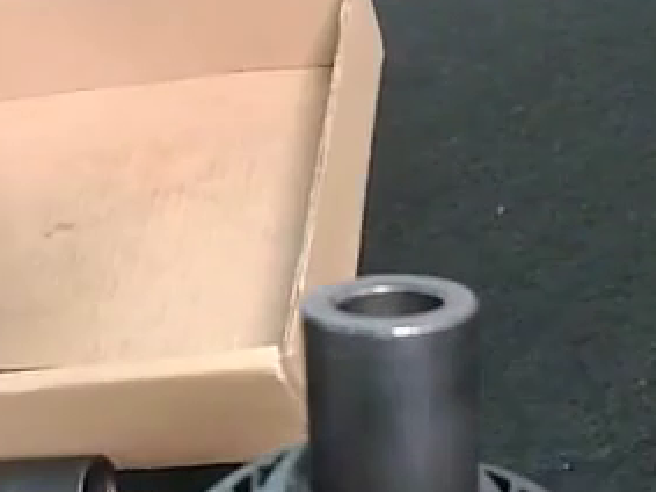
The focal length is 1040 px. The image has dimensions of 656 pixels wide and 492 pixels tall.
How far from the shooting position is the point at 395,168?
318 mm

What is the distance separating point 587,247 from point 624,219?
0.014 m

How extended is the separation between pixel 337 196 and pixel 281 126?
6.9 centimetres

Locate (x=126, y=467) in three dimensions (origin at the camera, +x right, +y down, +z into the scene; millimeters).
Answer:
(-51, 56, 269)

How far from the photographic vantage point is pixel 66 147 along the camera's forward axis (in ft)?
1.198

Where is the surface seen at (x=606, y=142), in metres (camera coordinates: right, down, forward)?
(0.081, -0.030, 0.299)

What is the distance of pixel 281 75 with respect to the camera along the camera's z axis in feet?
1.190

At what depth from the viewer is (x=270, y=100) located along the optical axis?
0.354 m

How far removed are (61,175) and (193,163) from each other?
1.78 inches

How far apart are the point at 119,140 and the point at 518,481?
260mm

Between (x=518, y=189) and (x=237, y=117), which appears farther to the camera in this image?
(x=237, y=117)

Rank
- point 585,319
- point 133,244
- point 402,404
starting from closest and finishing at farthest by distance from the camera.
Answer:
1. point 402,404
2. point 585,319
3. point 133,244

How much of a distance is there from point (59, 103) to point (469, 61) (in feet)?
0.475

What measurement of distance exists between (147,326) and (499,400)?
105 mm

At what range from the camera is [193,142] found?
350 millimetres

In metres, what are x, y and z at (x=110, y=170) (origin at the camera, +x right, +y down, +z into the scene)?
(-0.069, -0.024, 0.352)

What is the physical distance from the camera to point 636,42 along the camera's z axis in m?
0.326

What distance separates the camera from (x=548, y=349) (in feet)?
0.843

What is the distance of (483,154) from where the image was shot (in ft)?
1.021

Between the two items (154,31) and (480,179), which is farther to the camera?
(154,31)

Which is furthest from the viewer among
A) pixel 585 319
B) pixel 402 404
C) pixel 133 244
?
pixel 133 244

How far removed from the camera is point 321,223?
26.5cm
